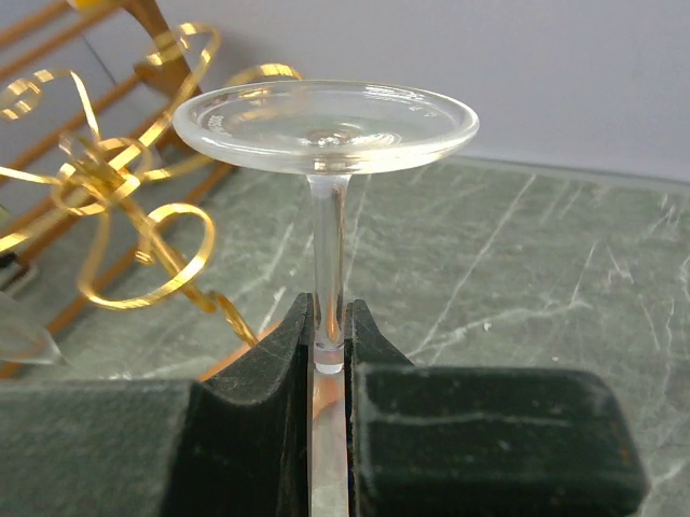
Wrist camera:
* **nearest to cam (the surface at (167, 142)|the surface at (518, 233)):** The surface at (518, 233).
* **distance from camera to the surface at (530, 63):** 50.6 cm.
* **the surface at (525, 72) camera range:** 51.8 cm.
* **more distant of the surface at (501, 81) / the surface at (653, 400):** The surface at (501, 81).
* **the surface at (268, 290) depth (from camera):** 56.5 cm.
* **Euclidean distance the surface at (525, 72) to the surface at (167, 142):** 62.0 cm.
